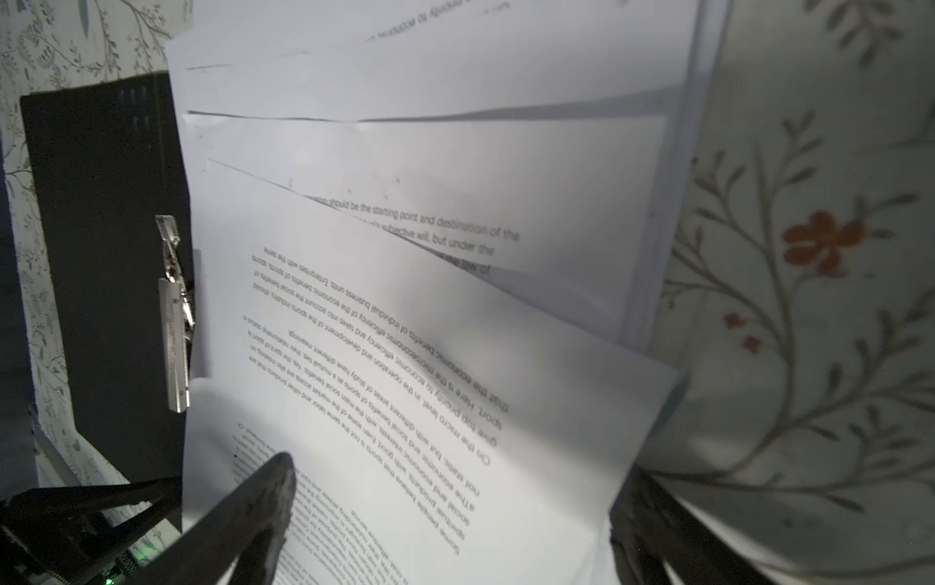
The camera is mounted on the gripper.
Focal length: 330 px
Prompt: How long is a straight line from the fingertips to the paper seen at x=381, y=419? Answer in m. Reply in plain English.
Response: Distance from the fingertips to the paper seen at x=381, y=419: 0.05 metres.

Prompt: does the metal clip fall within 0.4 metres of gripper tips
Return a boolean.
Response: true

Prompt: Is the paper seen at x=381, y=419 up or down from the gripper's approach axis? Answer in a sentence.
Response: Shift down.

